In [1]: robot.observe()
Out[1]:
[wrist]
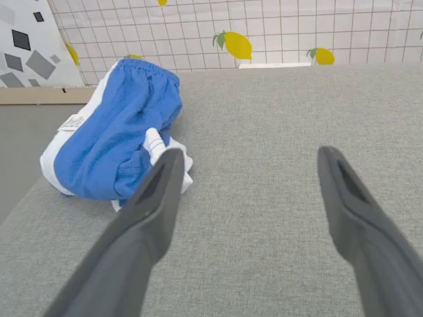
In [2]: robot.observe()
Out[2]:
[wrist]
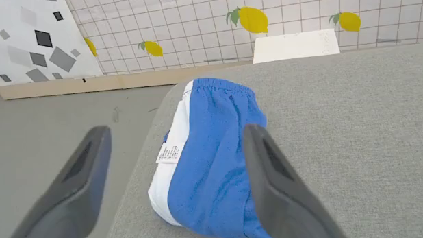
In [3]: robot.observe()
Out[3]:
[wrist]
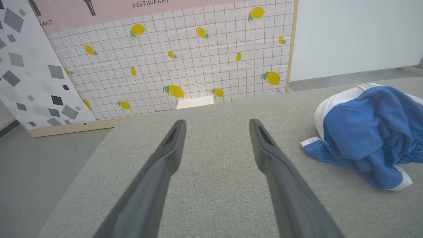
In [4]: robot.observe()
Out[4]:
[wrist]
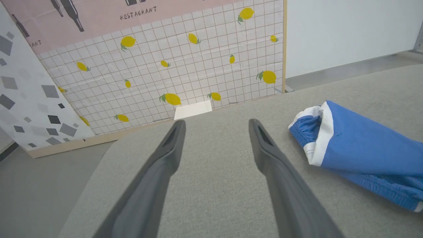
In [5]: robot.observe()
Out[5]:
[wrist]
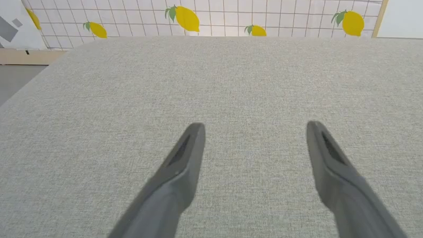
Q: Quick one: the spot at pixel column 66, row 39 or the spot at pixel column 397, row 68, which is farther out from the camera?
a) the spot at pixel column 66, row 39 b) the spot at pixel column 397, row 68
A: a)
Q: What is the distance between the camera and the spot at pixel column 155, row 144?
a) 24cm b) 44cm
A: a)
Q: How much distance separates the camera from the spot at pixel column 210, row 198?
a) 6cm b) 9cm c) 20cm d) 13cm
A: c)
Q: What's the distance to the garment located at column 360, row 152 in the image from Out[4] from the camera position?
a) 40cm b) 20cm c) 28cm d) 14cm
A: b)
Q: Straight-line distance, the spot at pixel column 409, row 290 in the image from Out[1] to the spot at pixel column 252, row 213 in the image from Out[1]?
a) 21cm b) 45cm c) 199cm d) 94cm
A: a)
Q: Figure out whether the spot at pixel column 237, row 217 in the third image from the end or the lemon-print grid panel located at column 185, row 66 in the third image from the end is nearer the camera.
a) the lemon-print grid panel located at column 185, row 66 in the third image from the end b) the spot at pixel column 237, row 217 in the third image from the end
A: b)
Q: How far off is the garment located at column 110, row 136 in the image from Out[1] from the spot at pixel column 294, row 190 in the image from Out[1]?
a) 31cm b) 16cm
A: b)
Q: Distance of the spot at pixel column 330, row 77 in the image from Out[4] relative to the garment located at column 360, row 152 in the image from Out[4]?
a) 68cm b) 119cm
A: b)
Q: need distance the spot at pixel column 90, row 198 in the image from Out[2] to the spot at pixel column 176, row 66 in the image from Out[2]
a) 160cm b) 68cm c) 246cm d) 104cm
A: d)
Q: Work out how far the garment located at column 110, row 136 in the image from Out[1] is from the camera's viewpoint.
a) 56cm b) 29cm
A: b)
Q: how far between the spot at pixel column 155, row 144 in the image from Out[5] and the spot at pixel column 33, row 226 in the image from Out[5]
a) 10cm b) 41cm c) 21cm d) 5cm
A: a)
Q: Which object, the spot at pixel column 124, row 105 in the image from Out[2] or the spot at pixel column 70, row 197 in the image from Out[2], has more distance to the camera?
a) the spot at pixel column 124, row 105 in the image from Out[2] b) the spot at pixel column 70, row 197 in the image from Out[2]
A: a)
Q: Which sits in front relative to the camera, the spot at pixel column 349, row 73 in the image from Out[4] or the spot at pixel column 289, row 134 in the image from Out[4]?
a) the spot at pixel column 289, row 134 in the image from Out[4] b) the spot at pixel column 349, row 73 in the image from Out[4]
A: a)
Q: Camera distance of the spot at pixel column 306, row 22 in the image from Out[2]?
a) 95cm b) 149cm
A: a)
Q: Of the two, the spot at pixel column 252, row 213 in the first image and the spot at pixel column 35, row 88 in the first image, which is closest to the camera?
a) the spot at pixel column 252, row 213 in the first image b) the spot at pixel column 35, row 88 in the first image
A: a)
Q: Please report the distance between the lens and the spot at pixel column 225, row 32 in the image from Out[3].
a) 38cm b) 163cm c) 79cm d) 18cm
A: c)
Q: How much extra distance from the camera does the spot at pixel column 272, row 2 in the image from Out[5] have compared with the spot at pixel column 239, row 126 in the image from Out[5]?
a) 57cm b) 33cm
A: a)
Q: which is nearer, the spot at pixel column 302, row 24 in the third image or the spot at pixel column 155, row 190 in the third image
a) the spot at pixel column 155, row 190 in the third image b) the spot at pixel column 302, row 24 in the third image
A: a)
